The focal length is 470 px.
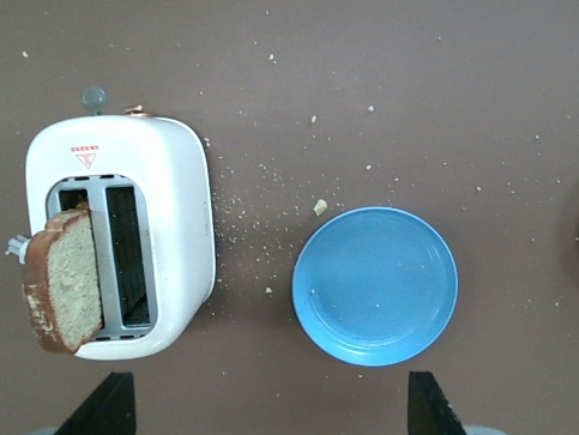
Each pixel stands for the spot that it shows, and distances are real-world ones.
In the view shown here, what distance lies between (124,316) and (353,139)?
31.6 centimetres

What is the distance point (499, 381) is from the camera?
0.595 meters

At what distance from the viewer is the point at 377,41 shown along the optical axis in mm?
530

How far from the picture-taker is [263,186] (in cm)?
56.2

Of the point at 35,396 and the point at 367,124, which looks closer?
the point at 367,124

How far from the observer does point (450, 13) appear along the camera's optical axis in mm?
522

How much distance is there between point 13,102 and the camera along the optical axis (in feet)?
1.812

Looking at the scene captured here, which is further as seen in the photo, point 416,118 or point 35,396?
point 35,396

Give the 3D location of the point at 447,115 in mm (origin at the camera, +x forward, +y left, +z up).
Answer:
(542, -188, 121)

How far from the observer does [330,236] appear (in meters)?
0.556

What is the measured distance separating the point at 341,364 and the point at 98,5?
0.523m

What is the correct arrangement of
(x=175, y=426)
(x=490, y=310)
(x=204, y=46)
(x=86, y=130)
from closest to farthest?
1. (x=86, y=130)
2. (x=204, y=46)
3. (x=490, y=310)
4. (x=175, y=426)

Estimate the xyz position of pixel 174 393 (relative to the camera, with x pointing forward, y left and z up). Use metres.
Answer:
(0.611, 0.149, -0.229)

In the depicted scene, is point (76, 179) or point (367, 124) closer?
point (76, 179)

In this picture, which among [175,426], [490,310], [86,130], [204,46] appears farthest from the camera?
[175,426]

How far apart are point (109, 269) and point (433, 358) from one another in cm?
40.9

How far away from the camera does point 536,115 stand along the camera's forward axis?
0.539m

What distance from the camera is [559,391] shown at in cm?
59.5

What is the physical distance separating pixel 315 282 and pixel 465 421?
0.276 meters

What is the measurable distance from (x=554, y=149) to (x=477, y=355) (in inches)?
10.79

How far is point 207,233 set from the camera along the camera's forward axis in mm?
535

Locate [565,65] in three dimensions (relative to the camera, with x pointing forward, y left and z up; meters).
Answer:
(0.528, -0.324, 0.179)

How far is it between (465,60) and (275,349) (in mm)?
422
